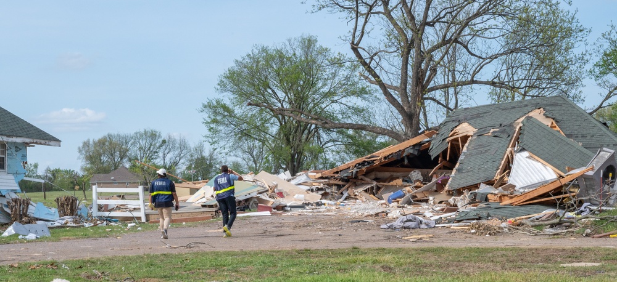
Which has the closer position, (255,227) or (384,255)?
(384,255)

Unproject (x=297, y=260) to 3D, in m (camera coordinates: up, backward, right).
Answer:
(-1.73, -8.56, -0.16)

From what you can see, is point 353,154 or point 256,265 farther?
point 353,154

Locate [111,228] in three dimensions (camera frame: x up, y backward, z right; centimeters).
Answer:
(-250, -1695, -562)

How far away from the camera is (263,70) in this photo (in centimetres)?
4731

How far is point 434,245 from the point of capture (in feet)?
35.0

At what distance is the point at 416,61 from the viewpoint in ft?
109

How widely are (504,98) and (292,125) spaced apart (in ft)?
57.1

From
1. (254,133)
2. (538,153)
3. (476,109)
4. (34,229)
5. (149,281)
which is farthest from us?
(254,133)

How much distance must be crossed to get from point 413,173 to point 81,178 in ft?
133

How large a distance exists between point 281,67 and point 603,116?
1092 inches

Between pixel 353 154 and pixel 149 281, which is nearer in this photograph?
pixel 149 281

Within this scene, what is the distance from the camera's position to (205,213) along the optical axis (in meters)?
20.5

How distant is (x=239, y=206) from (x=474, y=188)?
8.95 meters

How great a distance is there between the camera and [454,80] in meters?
39.2

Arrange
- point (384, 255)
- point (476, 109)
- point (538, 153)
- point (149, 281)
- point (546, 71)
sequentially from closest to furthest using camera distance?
point (149, 281) < point (384, 255) < point (538, 153) < point (476, 109) < point (546, 71)

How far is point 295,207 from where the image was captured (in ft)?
78.2

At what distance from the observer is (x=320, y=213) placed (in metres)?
21.4

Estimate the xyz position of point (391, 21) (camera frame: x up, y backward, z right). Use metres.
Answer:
(6.73, -33.44, 4.68)

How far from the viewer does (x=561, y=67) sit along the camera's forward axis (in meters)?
34.7

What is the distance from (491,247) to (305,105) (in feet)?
124

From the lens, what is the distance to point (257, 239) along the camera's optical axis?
42.4 feet

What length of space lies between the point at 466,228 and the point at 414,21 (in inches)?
857
